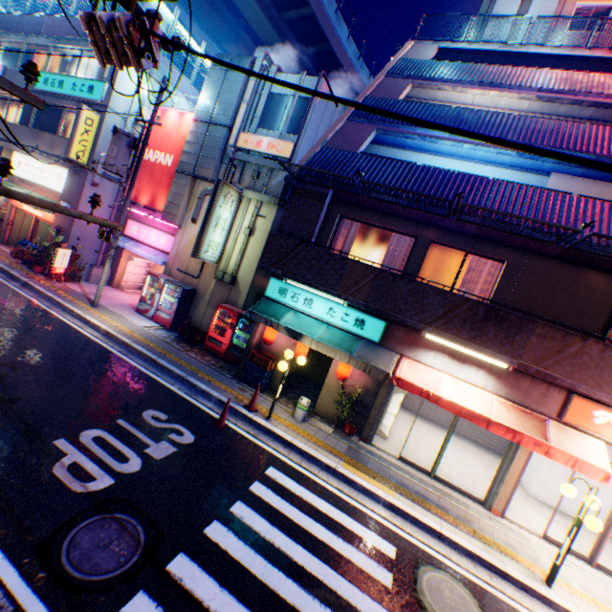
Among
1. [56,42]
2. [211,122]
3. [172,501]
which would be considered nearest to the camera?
[172,501]

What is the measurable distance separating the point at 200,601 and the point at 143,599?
0.73m

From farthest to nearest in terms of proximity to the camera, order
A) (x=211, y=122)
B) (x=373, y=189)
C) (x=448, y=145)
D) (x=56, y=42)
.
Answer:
(x=56, y=42), (x=211, y=122), (x=448, y=145), (x=373, y=189)

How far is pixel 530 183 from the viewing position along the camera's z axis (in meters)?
10.2

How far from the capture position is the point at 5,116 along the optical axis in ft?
62.7

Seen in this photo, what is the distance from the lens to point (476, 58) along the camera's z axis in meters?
14.3

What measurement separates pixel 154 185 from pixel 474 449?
19.6m

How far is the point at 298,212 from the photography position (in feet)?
32.3

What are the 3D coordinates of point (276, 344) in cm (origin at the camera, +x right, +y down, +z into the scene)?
(-112, 149, 1173)

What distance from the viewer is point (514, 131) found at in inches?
388

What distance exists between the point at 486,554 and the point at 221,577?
607cm

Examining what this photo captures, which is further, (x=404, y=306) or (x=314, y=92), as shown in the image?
(x=404, y=306)

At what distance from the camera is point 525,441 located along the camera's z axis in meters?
7.58

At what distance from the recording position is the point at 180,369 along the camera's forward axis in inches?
410

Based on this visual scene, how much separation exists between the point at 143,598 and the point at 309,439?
550 centimetres

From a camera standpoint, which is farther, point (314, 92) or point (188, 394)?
point (188, 394)

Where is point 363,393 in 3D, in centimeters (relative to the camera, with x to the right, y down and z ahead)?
(198, 299, 1047)

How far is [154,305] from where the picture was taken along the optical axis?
1432 centimetres

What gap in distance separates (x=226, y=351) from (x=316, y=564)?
341 inches

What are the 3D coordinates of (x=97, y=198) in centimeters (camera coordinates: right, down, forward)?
(-257, -132, 377)

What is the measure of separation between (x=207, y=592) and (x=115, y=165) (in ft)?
42.7

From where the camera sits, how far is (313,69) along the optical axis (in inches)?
1227
